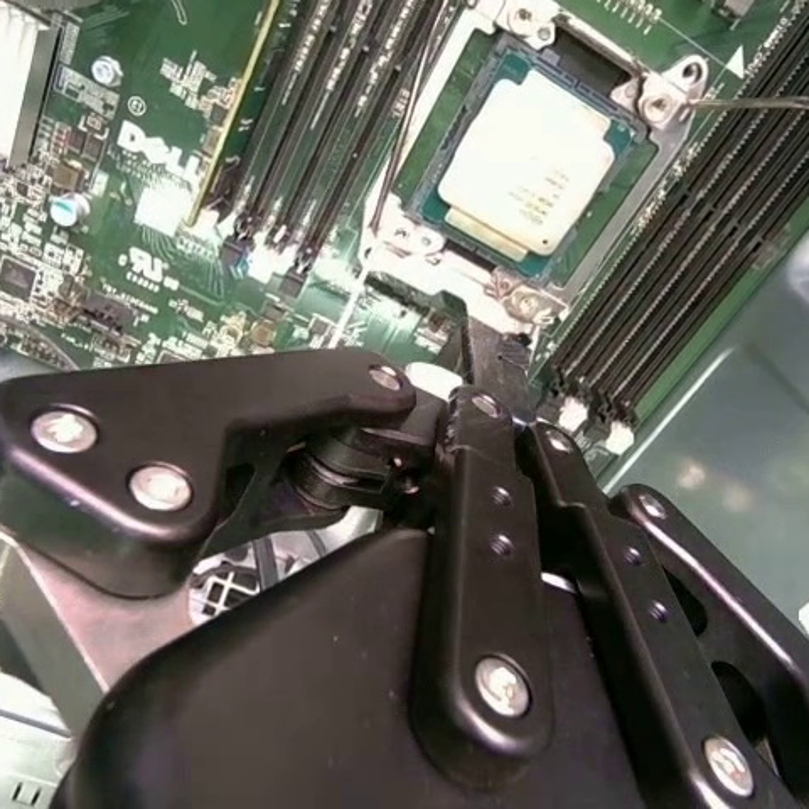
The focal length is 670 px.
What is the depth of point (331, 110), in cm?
19.5
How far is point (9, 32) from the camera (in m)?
0.18
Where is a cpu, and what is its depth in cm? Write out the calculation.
Location: (528, 159)
Endpoints: (488, 229), (572, 95)
Apparent size = sqrt((572 - 488)^2 + (229 - 95)^2) = 158 px
Actual size: about 4.5 cm
Distance = focal length * actual size / apparent size = 670 * 4.5 / 158 = 19.1 cm
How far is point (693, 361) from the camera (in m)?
0.24
